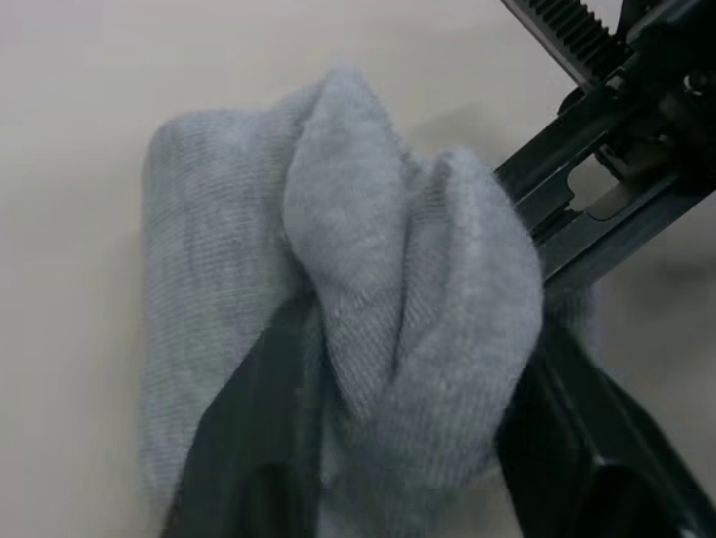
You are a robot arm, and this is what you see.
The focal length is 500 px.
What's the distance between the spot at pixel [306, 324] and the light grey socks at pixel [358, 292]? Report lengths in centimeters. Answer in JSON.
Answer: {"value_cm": 0.9}
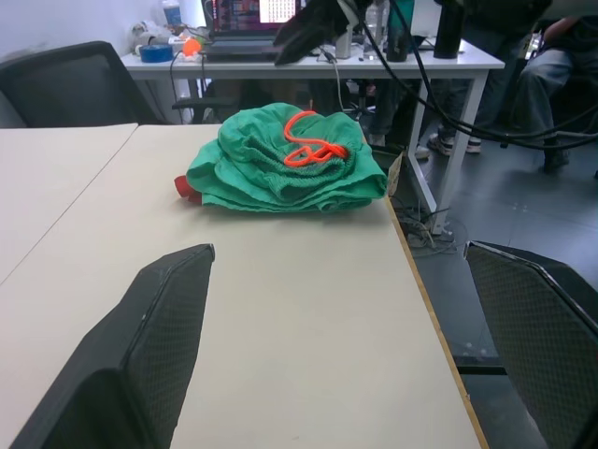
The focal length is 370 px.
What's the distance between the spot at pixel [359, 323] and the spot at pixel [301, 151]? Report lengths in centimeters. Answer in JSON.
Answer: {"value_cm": 23.0}
